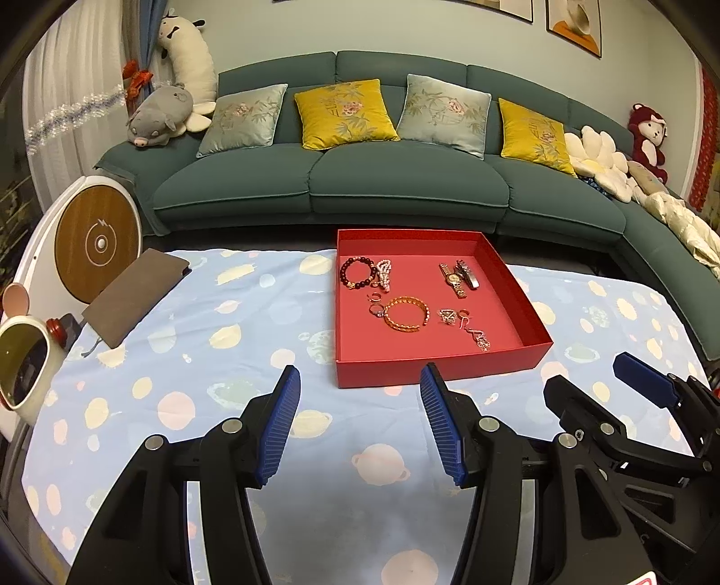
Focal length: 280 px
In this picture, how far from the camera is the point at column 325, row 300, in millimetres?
373 mm
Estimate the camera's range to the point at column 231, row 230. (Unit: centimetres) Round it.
129 cm
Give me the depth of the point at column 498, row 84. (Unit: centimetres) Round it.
103 cm
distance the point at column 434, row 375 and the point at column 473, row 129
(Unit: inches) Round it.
51 in
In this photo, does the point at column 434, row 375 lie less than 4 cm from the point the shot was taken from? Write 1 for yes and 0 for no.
0
